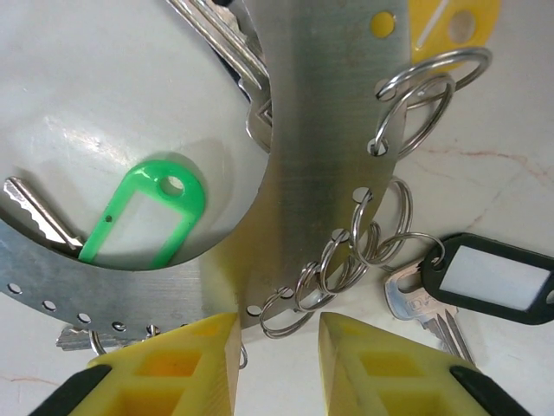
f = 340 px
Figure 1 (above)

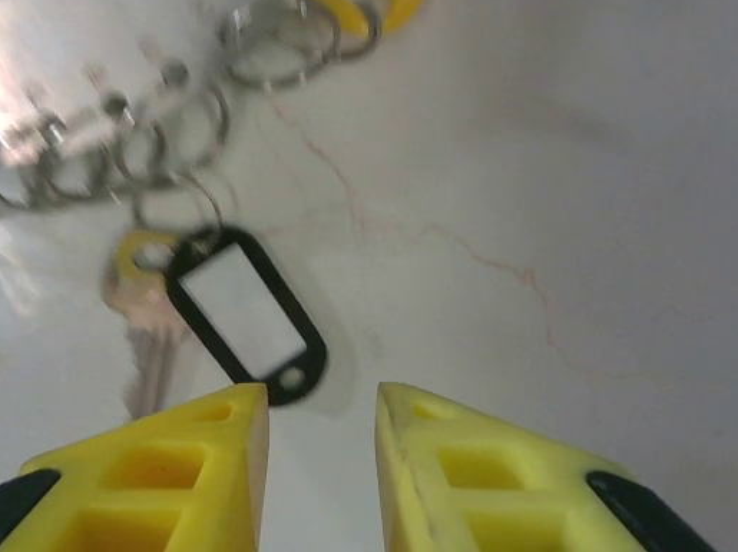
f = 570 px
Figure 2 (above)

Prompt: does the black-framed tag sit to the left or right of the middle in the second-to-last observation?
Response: Right.

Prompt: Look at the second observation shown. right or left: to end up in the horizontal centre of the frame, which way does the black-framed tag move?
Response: Right.

